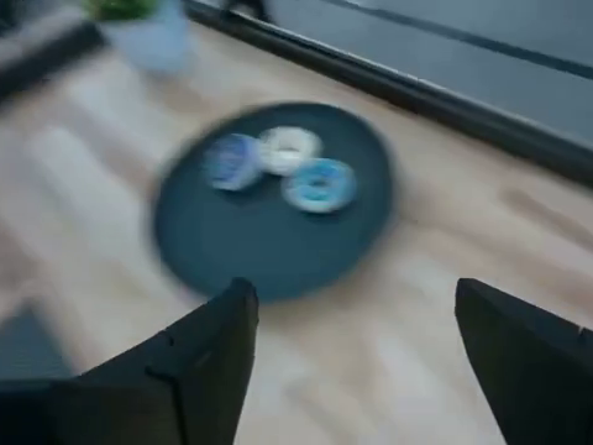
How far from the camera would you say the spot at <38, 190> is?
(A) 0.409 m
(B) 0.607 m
A
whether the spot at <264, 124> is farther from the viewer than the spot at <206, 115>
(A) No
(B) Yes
A
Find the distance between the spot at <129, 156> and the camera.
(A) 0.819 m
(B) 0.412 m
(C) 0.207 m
B
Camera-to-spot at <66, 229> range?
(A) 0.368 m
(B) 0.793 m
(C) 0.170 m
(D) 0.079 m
A
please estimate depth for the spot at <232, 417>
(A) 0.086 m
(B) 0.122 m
A
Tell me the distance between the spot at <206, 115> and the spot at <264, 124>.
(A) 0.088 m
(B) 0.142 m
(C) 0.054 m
A
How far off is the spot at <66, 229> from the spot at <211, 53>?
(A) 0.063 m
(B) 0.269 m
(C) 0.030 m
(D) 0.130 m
B
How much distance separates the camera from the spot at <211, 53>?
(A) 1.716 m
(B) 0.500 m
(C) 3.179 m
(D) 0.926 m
B
